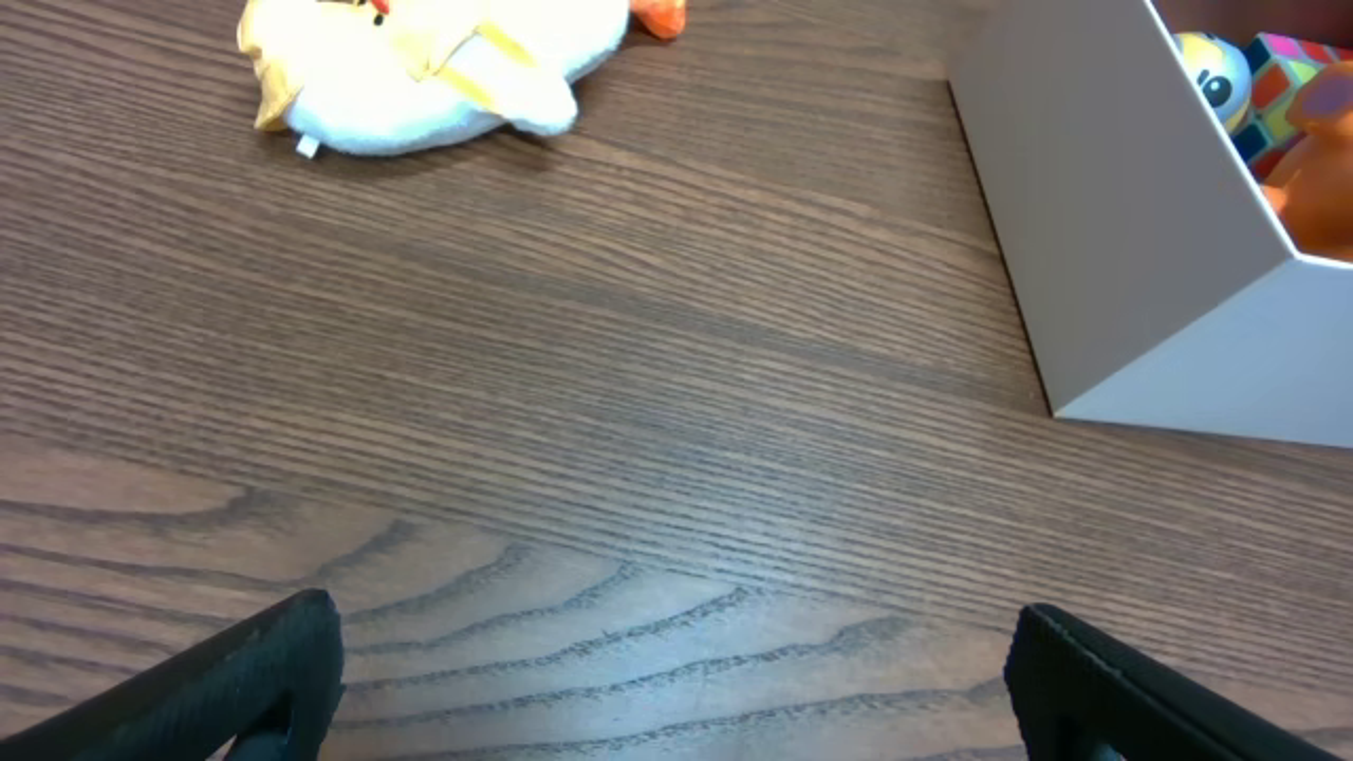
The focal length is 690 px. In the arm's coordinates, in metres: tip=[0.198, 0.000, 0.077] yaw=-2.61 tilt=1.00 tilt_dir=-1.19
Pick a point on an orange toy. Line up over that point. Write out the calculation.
Orange toy: at (1313, 218)
Spot straight below the gripper: (594, 691)
Offset right in the picture ≈ 0.243 m
Offset up in the picture ≈ 0.159 m
Picture right, in the arm's axes = (cos(yaw), sin(yaw)) = (cos(-2.61), sin(-2.61)) = (-0.862, -0.507)
Picture up, in the arm's axes = (-sin(yaw), cos(yaw)) = (0.507, -0.862)
Move = offset right × picture right + offset up × picture up = 0.243 × (-0.862, -0.507) + 0.159 × (0.507, -0.862) = (-0.129, -0.260) m
New position = tip + move = (0.198, 0.000) + (-0.129, -0.260) = (0.069, -0.260) m
Length of the move = √((-0.129)² + (-0.260)²) = 0.290 m
Already lined up (within 0.02 m)? 0.290 ≥ 0.02, so no
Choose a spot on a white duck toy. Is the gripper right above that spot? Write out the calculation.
White duck toy: at (392, 75)
Spot straight below the gripper: (594, 691)
Offset right in the picture ≈ -0.080 m
Offset up in the picture ≈ 0.170 m
Picture right, in the arm's axes = (cos(yaw), sin(yaw)) = (cos(-2.61), sin(-2.61)) = (-0.862, -0.507)
Picture up, in the arm's axes = (-sin(yaw), cos(yaw)) = (0.507, -0.862)
Move = offset right × picture right + offset up × picture up = -0.080 × (-0.862, -0.507) + 0.170 × (0.507, -0.862) = (0.155, -0.106) m
New position = tip + move = (0.198, 0.000) + (0.155, -0.106) = (0.353, -0.106) m
Length of the move = √(0.155² + (-0.106)²) = 0.188 m
Lined up (within 0.02 m)? 0.188 ≥ 0.02, so no
